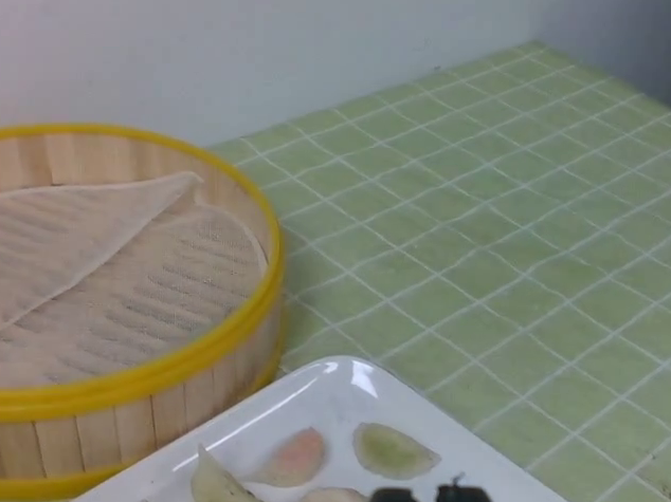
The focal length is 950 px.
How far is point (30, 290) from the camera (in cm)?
57.1
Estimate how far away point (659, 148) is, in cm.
85.2
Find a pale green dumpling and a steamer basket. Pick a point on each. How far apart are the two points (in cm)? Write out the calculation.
Pale green dumpling: pixel (395, 458), depth ≈ 52.0 cm
Steamer basket: pixel (19, 444), depth ≈ 46.1 cm
Offset across the image ≈ 18.0 cm
Depth offset = 52.0 - 46.1 = 5.9 cm
Total distance = √(offset across the image² + depth offset²) = √(18.0² + 5.9²) = 18.9 cm
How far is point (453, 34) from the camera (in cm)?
91.1
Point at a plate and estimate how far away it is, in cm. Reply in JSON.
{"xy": [339, 394], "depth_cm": 54.4}
